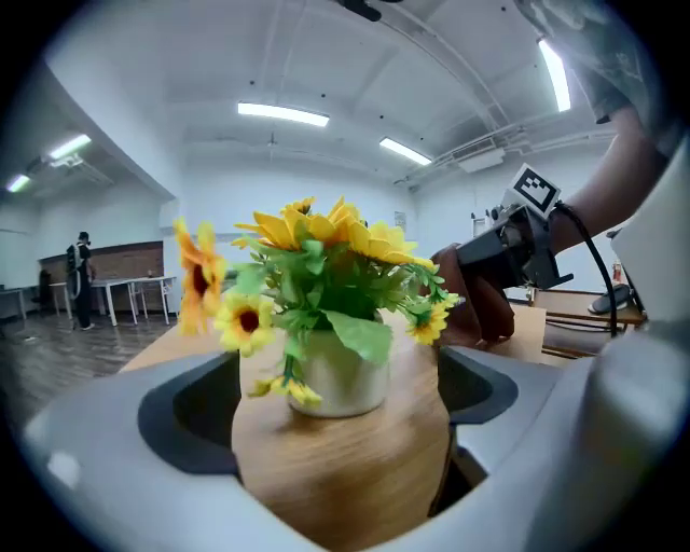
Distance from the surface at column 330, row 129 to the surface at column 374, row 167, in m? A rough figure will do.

Approx. 1.4 m

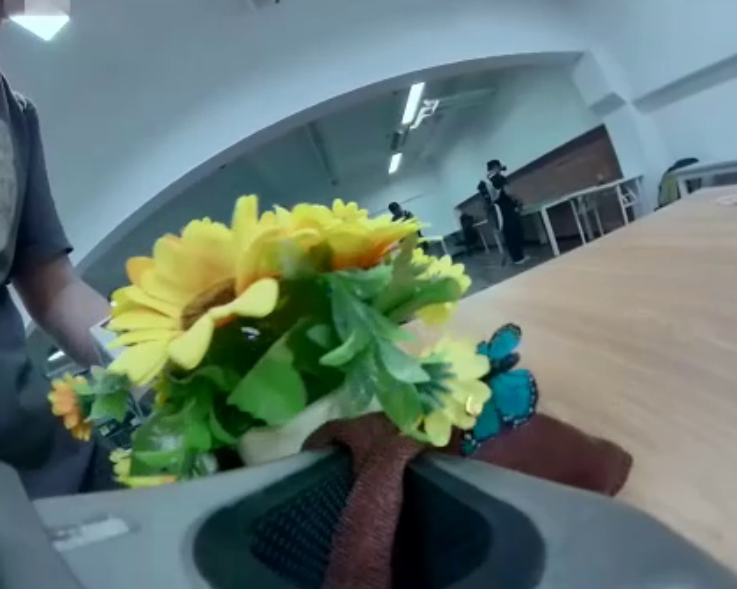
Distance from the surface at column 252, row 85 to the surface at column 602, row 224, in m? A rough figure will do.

Approx. 4.0 m

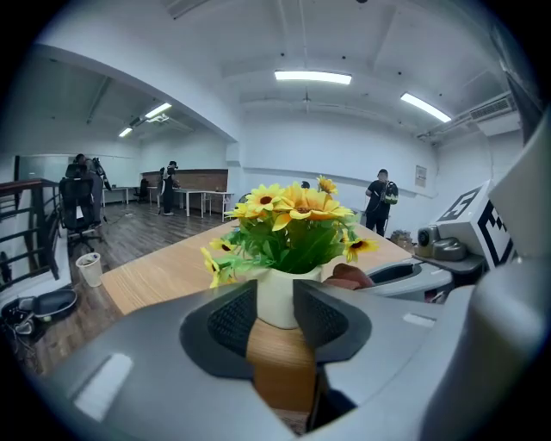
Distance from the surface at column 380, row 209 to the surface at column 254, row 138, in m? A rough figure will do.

Approx. 3.3 m

